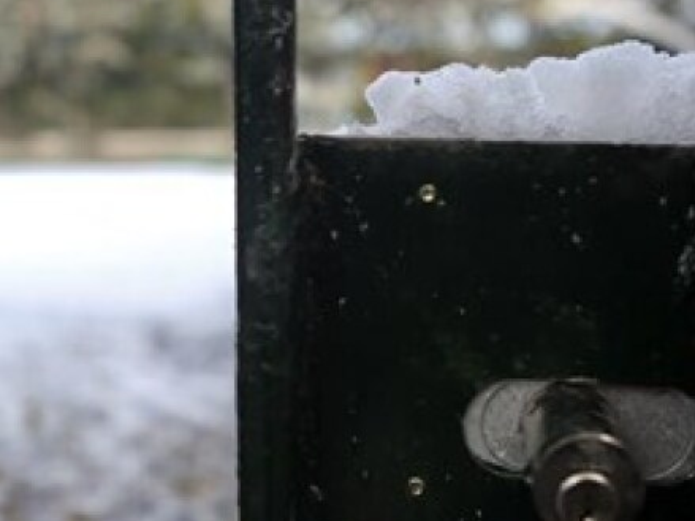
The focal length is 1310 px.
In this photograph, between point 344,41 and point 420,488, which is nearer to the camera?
point 420,488

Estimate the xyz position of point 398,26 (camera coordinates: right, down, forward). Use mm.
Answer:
(890, -4189, 23610)

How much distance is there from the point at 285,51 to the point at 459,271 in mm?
143

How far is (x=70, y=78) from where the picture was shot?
3435cm

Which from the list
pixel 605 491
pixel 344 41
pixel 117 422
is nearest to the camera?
pixel 605 491

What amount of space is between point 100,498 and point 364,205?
4.75 metres

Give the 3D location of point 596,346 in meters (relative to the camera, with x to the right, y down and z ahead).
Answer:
(0.12, 0.04, 0.68)

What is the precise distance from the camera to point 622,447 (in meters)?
0.66

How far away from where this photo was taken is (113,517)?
16.3ft

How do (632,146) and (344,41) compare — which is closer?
(632,146)

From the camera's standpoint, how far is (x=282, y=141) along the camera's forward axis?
0.67 metres

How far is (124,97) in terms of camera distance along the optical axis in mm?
34918

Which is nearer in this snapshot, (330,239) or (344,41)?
(330,239)

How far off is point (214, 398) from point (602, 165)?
6.63 meters

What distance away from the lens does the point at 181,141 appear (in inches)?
1363

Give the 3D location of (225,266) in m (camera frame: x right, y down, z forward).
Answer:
(-1.27, 0.06, 13.60)

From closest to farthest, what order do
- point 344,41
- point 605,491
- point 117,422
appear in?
point 605,491
point 117,422
point 344,41

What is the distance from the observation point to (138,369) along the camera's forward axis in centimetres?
796

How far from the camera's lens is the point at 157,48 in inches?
1335

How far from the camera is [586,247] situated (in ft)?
2.23

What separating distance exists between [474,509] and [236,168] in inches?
8.6

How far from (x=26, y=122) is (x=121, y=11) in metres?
4.47

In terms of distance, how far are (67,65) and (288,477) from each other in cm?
3475
